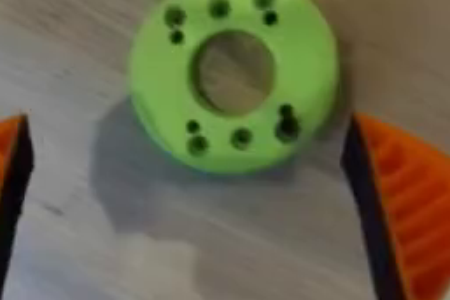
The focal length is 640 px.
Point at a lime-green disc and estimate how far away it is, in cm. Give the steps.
Position in the image: (239, 0)
Endpoints: (130, 71), (338, 71)
Apparent size = 338 - 130 = 208 px
Physical size ≈ 8.8 cm
Depth = focal length × physical size / apparent size = 640 × 8.8 / 208 = 27.1 cm
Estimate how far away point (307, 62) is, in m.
0.265
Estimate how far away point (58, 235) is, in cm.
31.1
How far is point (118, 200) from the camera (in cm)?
30.5
